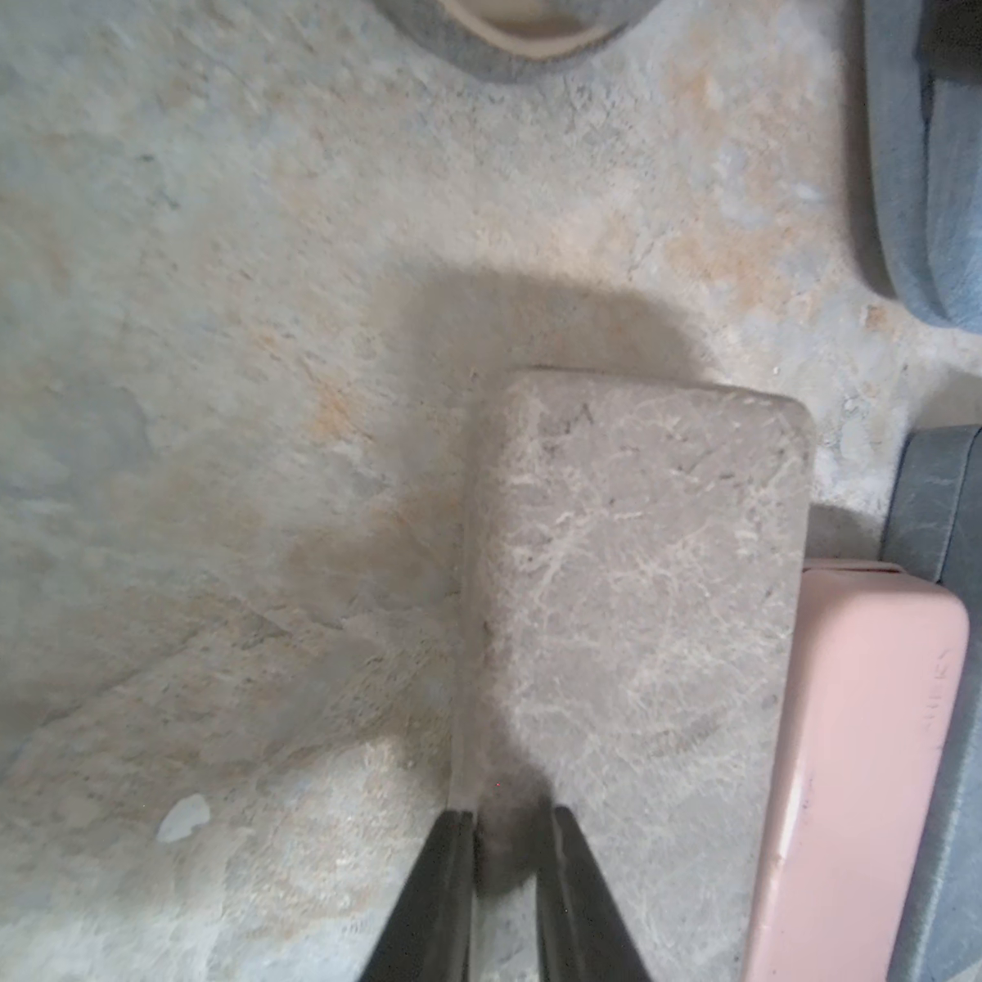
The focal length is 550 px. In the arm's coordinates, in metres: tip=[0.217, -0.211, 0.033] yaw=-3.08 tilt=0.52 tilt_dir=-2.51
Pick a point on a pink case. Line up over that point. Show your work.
Pink case: at (881, 625)
Where the gripper would land: (507, 825)
Gap right in the image ~ 0.089 m
Gap up in the image ~ 0.021 m
Image right, in the arm's axes = (cos(yaw), sin(yaw)) = (cos(-3.08), sin(-3.08)) = (-0.998, -0.062)
Image up, in the arm's axes = (-sin(yaw), cos(yaw)) = (0.062, -0.998)
Move = gap right * image right + gap up * image up = 0.089 * (-0.998, -0.062) + 0.021 * (0.062, -0.998) = (-0.088, -0.026) m
Target = tip + move = (0.217, -0.211) + (-0.088, -0.026) = (0.129, -0.237) m
Length of the move = sqrt((-0.088)**2 + (-0.026)**2) = 0.092 m
Already lined up (within 0.02 m)? 0.092 >= 0.02, so no
